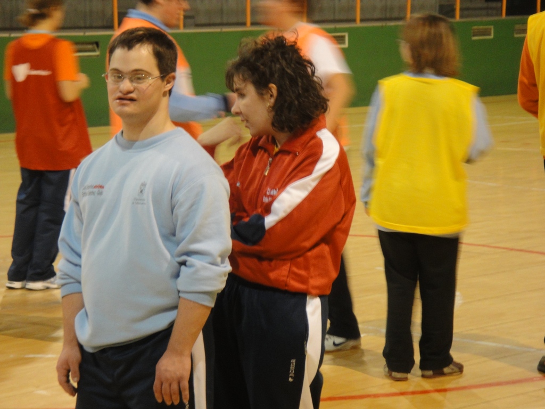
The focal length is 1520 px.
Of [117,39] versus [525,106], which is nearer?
[117,39]

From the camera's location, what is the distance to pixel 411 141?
20.7ft

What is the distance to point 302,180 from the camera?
4.11 meters

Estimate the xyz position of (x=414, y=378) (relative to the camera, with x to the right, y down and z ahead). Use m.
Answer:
(0.63, 0.77, 6.75)

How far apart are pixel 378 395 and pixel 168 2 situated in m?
1.86

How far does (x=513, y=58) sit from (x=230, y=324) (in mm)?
27709

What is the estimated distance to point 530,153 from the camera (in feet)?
61.3

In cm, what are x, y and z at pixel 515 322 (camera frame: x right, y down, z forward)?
(127, 62, 791)

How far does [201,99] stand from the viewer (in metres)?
5.61

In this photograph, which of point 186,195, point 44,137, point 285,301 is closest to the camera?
point 186,195

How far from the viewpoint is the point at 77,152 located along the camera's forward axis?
9057 millimetres

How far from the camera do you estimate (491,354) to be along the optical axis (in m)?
7.21

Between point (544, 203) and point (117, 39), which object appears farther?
point (544, 203)

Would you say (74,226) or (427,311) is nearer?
(74,226)

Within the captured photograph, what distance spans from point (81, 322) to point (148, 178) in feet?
1.55

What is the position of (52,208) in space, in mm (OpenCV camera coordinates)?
(-1316, 24, 9088)

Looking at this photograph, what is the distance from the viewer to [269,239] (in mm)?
4092

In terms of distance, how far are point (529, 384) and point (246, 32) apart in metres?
19.5

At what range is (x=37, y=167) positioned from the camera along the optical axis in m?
9.00

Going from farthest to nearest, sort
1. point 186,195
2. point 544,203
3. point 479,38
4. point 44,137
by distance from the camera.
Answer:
point 479,38, point 544,203, point 44,137, point 186,195

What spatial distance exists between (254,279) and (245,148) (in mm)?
454

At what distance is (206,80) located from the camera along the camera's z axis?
987 inches

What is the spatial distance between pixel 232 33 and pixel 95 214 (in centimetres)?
2186
